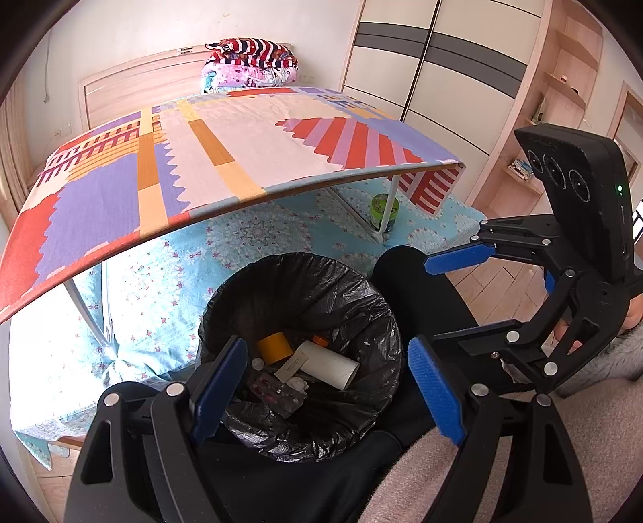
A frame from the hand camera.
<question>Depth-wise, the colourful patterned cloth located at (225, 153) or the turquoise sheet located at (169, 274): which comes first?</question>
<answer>colourful patterned cloth</answer>
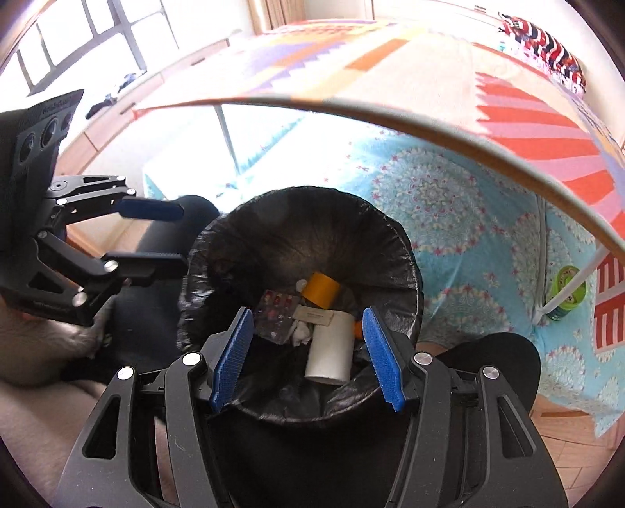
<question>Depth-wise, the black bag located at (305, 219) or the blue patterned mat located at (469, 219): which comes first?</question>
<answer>black bag</answer>
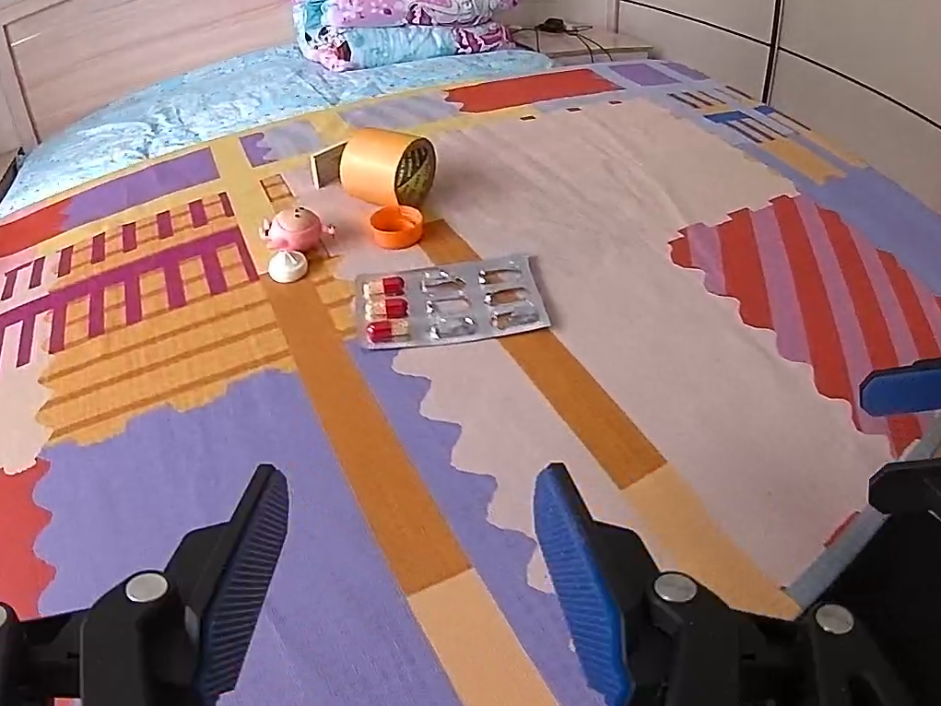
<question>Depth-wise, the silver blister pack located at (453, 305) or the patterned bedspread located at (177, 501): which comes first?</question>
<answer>patterned bedspread</answer>
